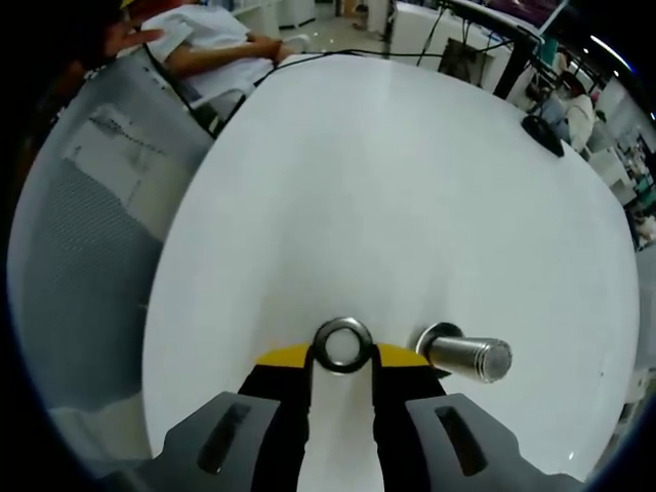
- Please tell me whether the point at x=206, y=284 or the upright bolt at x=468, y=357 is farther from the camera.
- the point at x=206, y=284
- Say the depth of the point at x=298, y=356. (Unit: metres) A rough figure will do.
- 0.09m
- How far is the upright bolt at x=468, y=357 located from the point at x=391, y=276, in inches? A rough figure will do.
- 3in
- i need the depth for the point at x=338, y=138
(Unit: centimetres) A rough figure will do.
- 18cm
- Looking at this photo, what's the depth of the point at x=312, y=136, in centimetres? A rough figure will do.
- 18cm
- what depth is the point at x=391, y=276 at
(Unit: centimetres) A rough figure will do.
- 14cm
